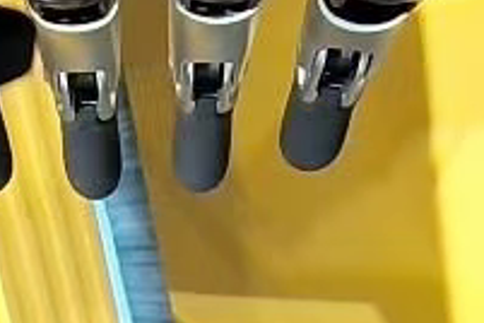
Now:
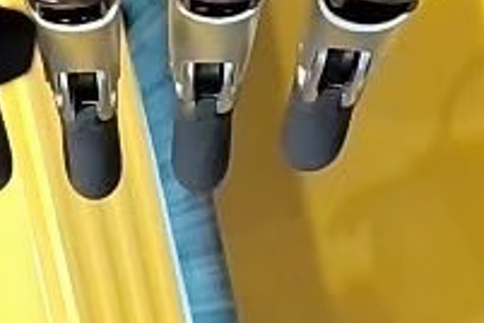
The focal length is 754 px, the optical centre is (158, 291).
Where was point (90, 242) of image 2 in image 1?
out of view
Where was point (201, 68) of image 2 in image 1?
on the gripper
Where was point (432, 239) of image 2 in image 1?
hidden
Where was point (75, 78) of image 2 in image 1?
on the gripper
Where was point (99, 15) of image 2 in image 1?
on the gripper
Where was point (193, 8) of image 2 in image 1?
on the gripper
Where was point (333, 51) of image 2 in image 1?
on the gripper
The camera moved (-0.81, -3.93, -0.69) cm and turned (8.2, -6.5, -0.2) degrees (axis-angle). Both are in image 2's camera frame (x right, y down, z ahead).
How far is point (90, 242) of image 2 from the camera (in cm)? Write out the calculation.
Match in image 1: out of view, so can't triangulate
Depth by eye: about 23.2 cm
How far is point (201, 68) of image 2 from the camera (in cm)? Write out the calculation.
Match in image 1: it moves with the camera, so can't triangulate
Depth by eye: about 15.0 cm
